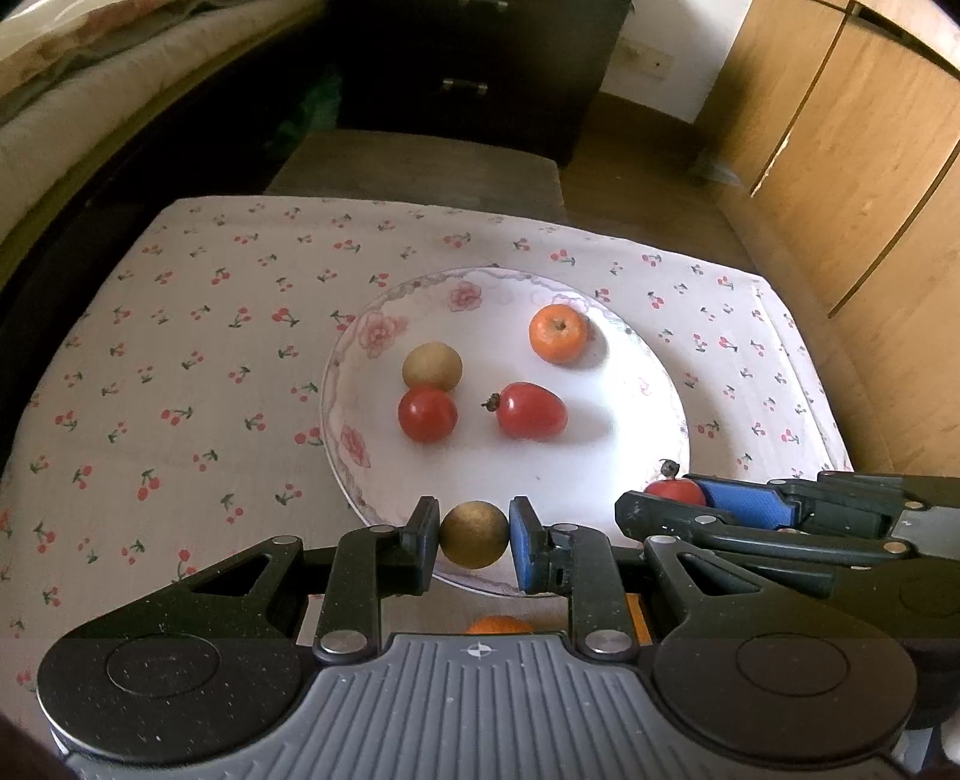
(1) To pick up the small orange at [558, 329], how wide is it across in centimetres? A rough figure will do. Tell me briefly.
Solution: Probably around 3 cm.
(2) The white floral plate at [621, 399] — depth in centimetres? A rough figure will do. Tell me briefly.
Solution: 25 cm or so.
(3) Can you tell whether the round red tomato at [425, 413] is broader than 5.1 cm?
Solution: No.
